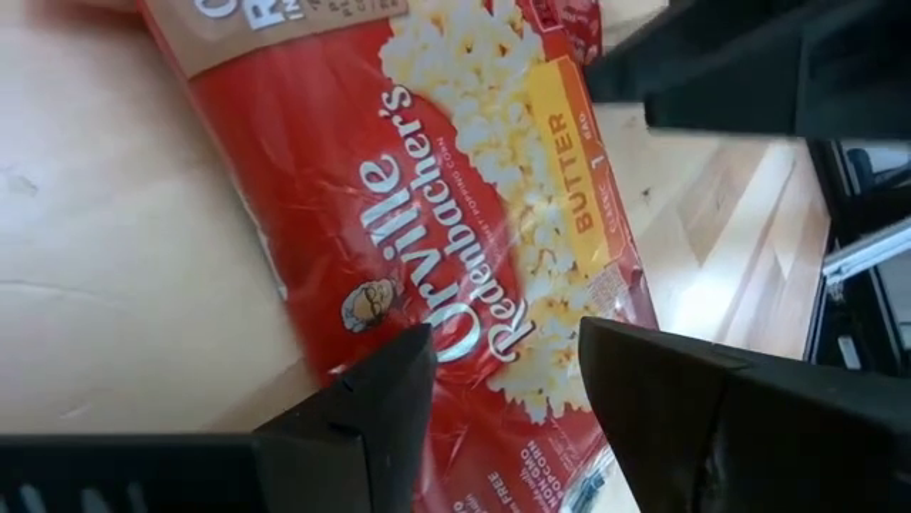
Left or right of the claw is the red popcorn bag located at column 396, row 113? left
